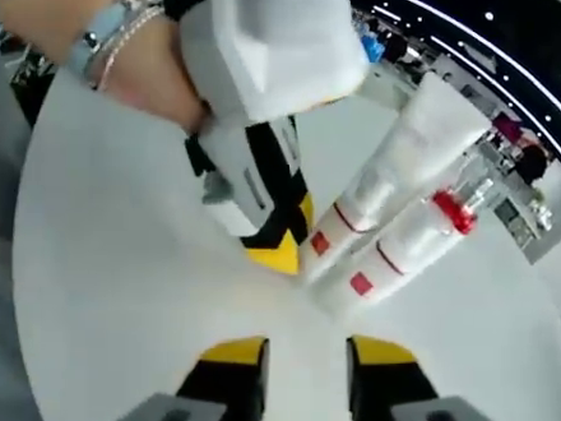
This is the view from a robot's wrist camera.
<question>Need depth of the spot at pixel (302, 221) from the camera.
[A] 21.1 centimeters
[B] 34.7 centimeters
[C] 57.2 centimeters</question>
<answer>[A]</answer>
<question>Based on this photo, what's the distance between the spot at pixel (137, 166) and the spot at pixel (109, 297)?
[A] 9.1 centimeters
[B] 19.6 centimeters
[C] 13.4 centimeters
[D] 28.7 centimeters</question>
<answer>[C]</answer>
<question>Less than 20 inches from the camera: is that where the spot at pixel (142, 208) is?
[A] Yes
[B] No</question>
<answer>[A]</answer>
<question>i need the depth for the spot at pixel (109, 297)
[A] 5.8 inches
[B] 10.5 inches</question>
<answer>[A]</answer>
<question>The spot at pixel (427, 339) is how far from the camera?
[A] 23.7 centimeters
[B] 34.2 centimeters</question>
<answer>[A]</answer>
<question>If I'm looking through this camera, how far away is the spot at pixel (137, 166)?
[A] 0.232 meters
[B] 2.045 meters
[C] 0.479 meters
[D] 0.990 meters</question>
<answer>[A]</answer>
